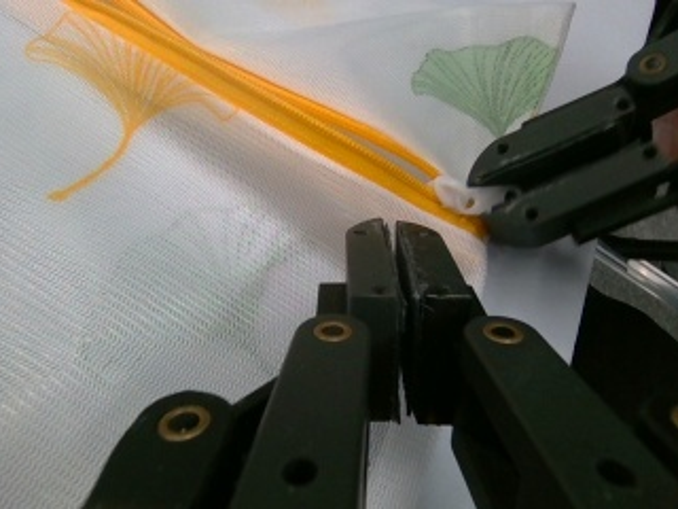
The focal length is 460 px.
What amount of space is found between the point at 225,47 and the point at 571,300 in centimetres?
12.5

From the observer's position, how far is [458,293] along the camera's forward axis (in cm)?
7.2

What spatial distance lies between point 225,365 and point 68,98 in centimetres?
7.5

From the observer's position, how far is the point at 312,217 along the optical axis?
0.12 m

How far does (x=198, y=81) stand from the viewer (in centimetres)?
12.2

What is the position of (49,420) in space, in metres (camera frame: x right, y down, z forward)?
(-0.051, 0.029, 0.081)

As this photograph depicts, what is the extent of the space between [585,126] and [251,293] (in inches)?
3.44

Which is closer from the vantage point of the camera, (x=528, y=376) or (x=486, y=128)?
(x=528, y=376)

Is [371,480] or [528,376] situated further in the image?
[371,480]

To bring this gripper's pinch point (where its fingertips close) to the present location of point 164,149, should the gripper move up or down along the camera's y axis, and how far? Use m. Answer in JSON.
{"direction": "up", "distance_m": 0.028}

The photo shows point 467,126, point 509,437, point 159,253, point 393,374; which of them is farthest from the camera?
point 467,126

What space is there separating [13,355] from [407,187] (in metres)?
0.10

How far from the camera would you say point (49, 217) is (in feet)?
0.32

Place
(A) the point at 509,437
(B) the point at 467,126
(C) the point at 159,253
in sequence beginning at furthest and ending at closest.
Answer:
(B) the point at 467,126 > (C) the point at 159,253 > (A) the point at 509,437

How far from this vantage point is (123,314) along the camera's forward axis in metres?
0.09

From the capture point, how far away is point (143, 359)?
90 millimetres

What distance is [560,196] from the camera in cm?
10.6

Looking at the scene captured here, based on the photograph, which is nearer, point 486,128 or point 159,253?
point 159,253

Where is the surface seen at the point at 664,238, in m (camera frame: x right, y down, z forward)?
(0.756, -0.037, 1.053)

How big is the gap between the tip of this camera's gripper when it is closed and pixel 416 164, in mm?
33

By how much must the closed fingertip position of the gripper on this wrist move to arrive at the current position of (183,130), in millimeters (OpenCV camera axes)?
(-50, -33, 4)

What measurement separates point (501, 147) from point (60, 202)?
4.14 inches

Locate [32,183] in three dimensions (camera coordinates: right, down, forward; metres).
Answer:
(-0.066, -0.015, 0.098)

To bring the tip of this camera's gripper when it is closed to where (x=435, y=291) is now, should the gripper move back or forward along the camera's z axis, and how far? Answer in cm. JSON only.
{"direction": "back", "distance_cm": 3.9}

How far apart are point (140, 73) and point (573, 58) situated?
171 millimetres

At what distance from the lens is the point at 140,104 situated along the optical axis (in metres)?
0.12

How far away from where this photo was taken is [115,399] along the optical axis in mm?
85
